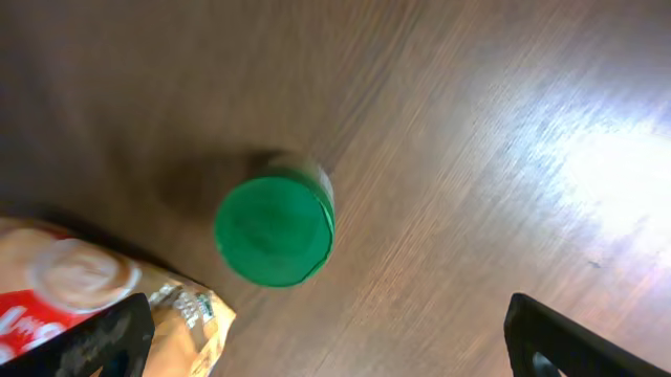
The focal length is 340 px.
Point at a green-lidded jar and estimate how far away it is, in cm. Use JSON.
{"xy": [276, 215], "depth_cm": 18.3}
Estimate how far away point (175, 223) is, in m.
0.274
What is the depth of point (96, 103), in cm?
25.1
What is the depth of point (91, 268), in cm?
21.7
